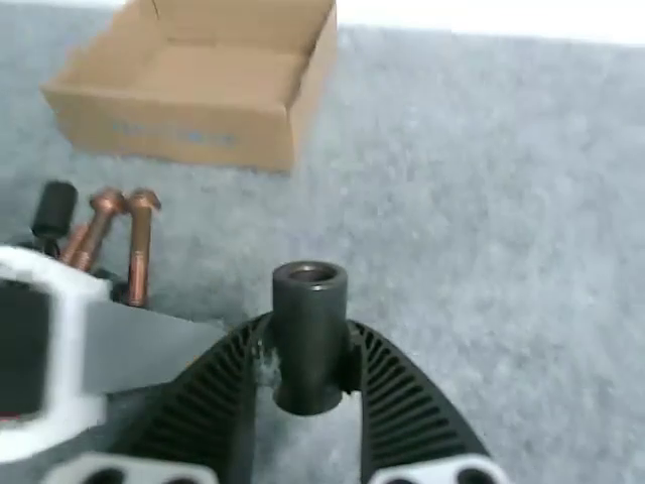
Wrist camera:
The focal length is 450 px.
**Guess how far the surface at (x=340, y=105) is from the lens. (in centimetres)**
34.0

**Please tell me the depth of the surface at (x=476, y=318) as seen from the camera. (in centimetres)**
22.3

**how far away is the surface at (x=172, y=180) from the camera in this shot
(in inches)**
11.5

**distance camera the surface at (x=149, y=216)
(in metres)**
0.263

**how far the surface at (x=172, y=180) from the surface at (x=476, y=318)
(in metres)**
0.201

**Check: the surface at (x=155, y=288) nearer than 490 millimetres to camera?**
yes

